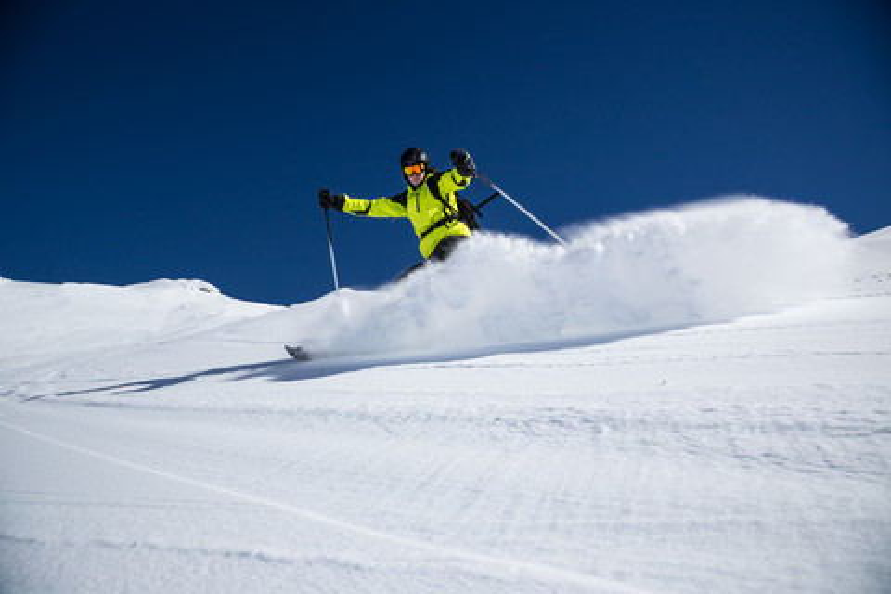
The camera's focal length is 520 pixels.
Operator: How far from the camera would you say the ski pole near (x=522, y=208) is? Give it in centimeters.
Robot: 447.6 centimeters
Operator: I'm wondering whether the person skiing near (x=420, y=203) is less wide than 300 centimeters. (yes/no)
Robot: Yes
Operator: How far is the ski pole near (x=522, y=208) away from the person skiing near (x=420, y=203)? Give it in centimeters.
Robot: 88.7 centimeters
